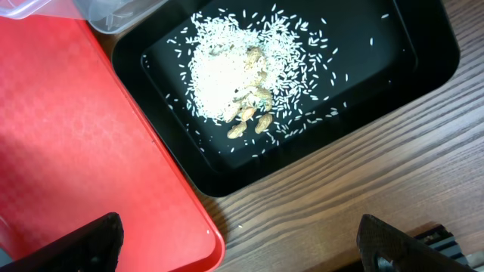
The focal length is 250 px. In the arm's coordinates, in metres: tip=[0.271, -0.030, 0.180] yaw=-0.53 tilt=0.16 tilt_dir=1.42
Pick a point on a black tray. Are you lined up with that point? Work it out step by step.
Black tray: at (397, 69)
Where the gripper would land: (250, 119)
Gap right in the picture ≈ 0.149 m
Gap up in the picture ≈ 0.057 m
Picture right, in the arm's axes = (cos(yaw), sin(yaw)) = (cos(-0.53), sin(-0.53)) = (0.863, -0.506)
Picture up, in the arm's axes = (-sin(yaw), cos(yaw)) = (0.506, 0.863)
Move = gap right × picture right + gap up × picture up = 0.149 × (0.863, -0.506) + 0.057 × (0.506, 0.863) = (0.157, -0.026) m
New position = tip + move = (0.271, -0.030) + (0.157, -0.026) = (0.428, -0.056) m
Length of the move = √(0.157² + (-0.026)²) = 0.159 m
Lined up (within 0.02 m)? 0.159 ≥ 0.02, so no
